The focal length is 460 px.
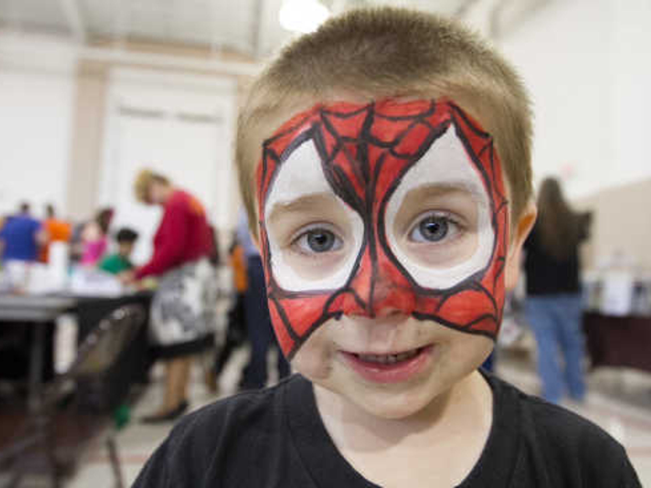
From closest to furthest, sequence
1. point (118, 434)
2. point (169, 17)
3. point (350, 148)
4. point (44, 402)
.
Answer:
1. point (350, 148)
2. point (44, 402)
3. point (118, 434)
4. point (169, 17)

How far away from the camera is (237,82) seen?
258 inches

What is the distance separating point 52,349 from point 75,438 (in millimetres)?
1394

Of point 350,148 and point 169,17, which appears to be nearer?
point 350,148

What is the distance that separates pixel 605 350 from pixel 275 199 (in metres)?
2.77

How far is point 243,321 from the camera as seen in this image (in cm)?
277

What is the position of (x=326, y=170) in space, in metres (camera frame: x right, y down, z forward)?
(0.00, -0.08, 0.48)

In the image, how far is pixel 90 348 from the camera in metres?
1.17

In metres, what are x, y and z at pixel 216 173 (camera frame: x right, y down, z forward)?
(-1.58, -1.03, 6.61)

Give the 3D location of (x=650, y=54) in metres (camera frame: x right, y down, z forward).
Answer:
(2.34, -1.37, 3.28)

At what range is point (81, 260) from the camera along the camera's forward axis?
3.85 meters

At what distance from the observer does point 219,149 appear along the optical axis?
261 inches

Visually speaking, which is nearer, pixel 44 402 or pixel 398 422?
pixel 398 422

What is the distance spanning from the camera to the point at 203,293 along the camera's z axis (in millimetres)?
2247

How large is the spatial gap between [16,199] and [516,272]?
7.19 m

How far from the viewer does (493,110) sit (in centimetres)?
53

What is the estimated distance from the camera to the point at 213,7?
551 cm

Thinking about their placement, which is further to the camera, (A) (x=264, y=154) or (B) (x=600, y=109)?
(B) (x=600, y=109)

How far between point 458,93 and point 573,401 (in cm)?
255

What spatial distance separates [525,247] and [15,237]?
2.89 m

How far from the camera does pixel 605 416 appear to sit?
223 centimetres

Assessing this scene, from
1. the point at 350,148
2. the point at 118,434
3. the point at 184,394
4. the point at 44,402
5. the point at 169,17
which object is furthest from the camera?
the point at 169,17

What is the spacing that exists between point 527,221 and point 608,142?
12.3 feet
